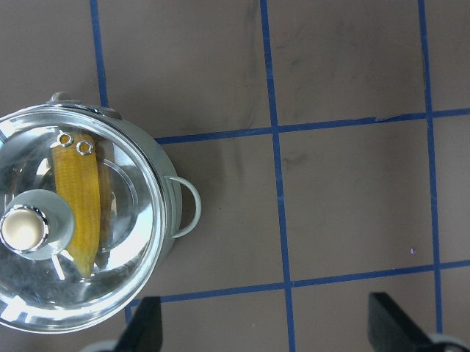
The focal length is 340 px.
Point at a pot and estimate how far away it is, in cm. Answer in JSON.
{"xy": [90, 188], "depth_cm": 41.0}
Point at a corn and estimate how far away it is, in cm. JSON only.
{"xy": [76, 170], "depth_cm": 40.0}
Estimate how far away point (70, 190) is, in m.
0.401
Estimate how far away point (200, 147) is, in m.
0.500
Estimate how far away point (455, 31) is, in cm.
50.7
